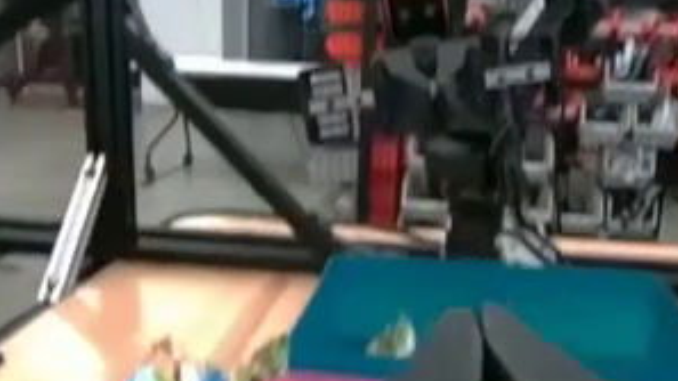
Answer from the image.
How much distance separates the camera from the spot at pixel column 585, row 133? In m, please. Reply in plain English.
The spot at pixel column 585, row 133 has a depth from the camera of 2.157 metres.
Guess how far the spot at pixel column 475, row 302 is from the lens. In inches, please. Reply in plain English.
Relative to the camera, the spot at pixel column 475, row 302 sits at a depth of 22.4 inches.
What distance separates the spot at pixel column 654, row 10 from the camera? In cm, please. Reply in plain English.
Relative to the camera, the spot at pixel column 654, row 10 sits at a depth of 210.8 centimetres.
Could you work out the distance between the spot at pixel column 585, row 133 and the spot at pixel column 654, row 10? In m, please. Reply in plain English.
The spot at pixel column 654, row 10 lies at a distance from the spot at pixel column 585, row 133 of about 0.408 metres.
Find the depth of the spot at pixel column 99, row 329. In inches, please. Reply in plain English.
The spot at pixel column 99, row 329 appears at a camera distance of 23.3 inches.
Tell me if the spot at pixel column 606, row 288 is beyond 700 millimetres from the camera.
No.
